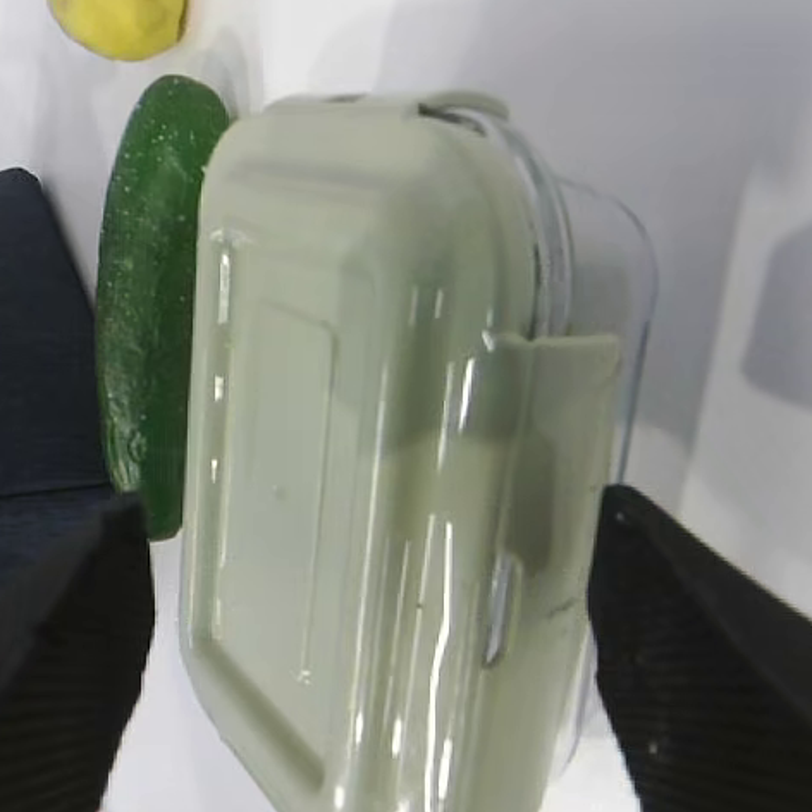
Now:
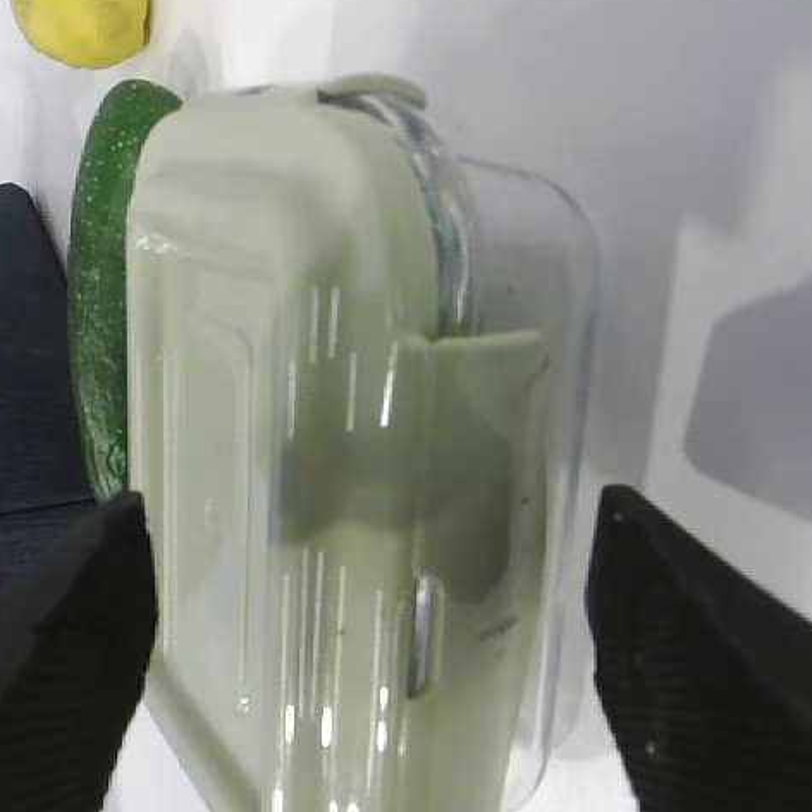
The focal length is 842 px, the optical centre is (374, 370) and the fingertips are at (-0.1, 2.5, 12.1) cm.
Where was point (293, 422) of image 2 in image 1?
[383, 410]
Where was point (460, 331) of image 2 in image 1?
[553, 325]
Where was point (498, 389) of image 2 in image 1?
[581, 385]
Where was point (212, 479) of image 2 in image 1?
[283, 459]
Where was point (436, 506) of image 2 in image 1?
[520, 490]
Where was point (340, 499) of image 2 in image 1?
[428, 480]
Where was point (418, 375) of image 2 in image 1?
[515, 371]
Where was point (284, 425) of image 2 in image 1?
[374, 413]
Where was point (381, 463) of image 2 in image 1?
[473, 449]
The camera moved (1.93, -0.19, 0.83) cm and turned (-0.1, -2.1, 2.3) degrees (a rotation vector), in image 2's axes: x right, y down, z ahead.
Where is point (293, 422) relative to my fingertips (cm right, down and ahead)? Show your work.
Same point in image 1: (383, 410)
Lens distortion: small
Corrected for the turn = (383, 410) rotated by (0.1, 2.1, -2.3) degrees = (415, 408)
Shift in x = 415 - 293 = 122 px
Pixels from centre = 415 - 374 = 41 px
Depth = (focal length × move right - pixels from centre × move ahead) / shift = (842 × 1.93 - 41 × 0.83) / 122 = (1625.06 - 34.03) / 122 = 1591.03 / 122 = 13.0 cm
Right of the camera = (x - centre x) × depth / focal length = (293 - 374) × 13.0 / 842 = -1.3 cm
Down from the camera = (y - centre y) × depth / focal length = (422 - 370) × 13.0 / 842 = 0.8 cm
From the fingertips = (right, down, depth) - fingertips = (-1.3, 0.8, 13.0) - (-0.1, 2.5, 12.1) = (-1.2, -1.7, 0.9) cm
If I closed now, would that point be between the fingertips? no
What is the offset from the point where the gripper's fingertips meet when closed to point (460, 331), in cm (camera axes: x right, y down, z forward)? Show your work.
Same point in image 1: (553, 325)
Lens distortion: small
Corrected for the turn = (553, 325) rotated by (0.1, 2.1, -2.3) degrees = (584, 315)
Shift in x = 584 - 460 = 124 px
Pixels from centre = 584 - 374 = 210 px
Depth = (focal length × move right - pixels from centre × move ahead) / shift = (842 × 1.93 - 210 × 0.83) / 124 = (1625.06 - 174.3) / 124 = 1450.76 / 124 = 11.7 cm
Right of the camera = (x - centre x) × depth / focal length = (460 - 374) × 11.7 / 842 = 1.2 cm
Down from the camera = (y - centre y) × depth / focal length = (331 - 370) × 11.7 / 842 = -0.5 cm
From the fingertips = (right, down, depth) - fingertips = (1.2, -0.5, 11.7) - (-0.1, 2.5, 12.1) = (1.3, -3.0, -0.4) cm
If I closed now, would that point be between the fingertips? no
